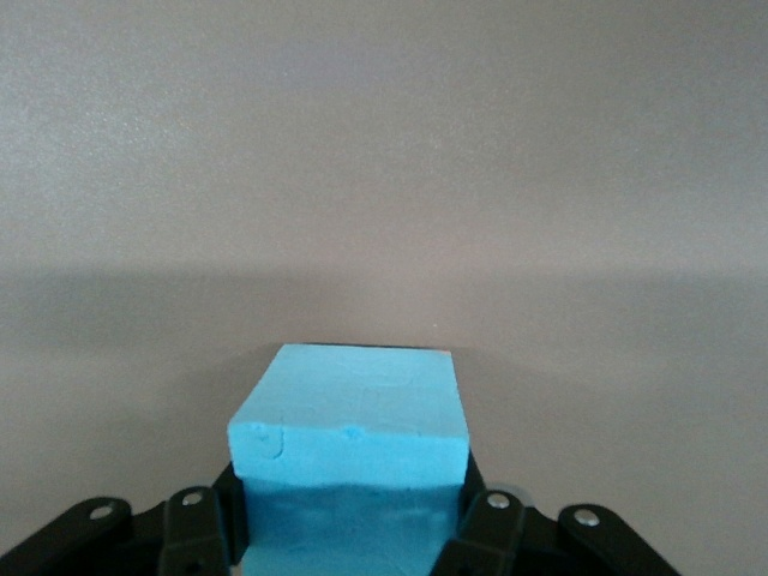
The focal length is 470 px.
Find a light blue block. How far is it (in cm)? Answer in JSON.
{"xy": [351, 437], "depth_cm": 11.0}
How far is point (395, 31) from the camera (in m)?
0.160
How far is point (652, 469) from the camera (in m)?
0.192
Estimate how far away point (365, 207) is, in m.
0.169
